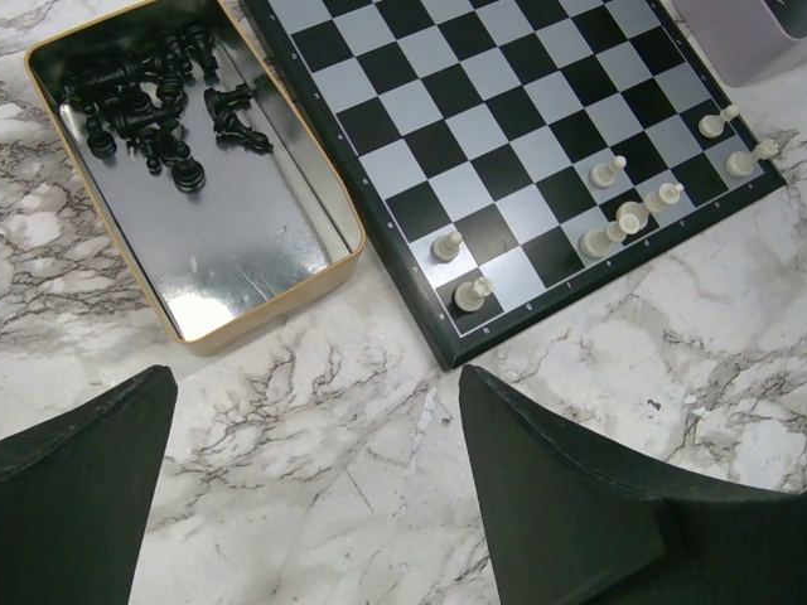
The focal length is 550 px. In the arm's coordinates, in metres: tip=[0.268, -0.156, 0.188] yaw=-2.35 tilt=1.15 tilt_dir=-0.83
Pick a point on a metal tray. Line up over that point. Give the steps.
Metal tray: at (241, 248)
Spot straight below the gripper: (295, 423)
Offset right in the image ≈ -0.035 m
Offset up in the image ≈ 0.102 m
Image right, in the arm's axes = (cos(yaw), sin(yaw)) = (cos(-2.35), sin(-2.35)) = (-0.703, -0.711)
Image up, in the arm's axes = (-sin(yaw), cos(yaw)) = (0.711, -0.703)
Move = offset right × image right + offset up × image up = -0.035 × (-0.703, -0.711) + 0.102 × (0.711, -0.703) = (0.097, -0.047) m
Goal = tip + move = (0.268, -0.156) + (0.097, -0.047) = (0.365, -0.203) m
Length of the move = √(0.097² + (-0.047)²) = 0.108 m
Lined up before moving (within 0.02 m)? 0.108 ≥ 0.02, so no
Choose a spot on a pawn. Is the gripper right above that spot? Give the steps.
Pawn: at (713, 122)
Spot straight below the gripper: (295, 423)
Offset right in the image ≈ 0.282 m
Offset up in the image ≈ 0.200 m
Image right, in the arm's axes = (cos(yaw), sin(yaw)) = (cos(-2.35), sin(-2.35)) = (-0.703, -0.711)
Image up, in the arm's axes = (-sin(yaw), cos(yaw)) = (0.711, -0.703)
Move = offset right × image right + offset up × image up = 0.282 × (-0.703, -0.711) + 0.200 × (0.711, -0.703) = (-0.056, -0.341) m
Goal = tip + move = (0.268, -0.156) + (-0.056, -0.341) = (0.212, -0.497) m
Length of the move = √((-0.056)² + (-0.341)²) = 0.346 m
Lined up (within 0.02 m)? 0.346 ≥ 0.02, so no
